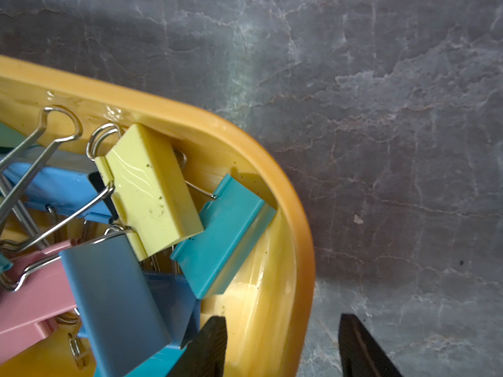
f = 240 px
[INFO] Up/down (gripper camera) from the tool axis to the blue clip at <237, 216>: Up.
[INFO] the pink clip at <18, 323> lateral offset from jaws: Left 0.122 meters.
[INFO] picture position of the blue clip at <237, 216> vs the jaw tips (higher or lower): Higher.
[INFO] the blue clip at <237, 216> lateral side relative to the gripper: Left.
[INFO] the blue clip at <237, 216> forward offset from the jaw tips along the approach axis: 0.035 meters.
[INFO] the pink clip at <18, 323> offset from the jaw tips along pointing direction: 0.011 meters.
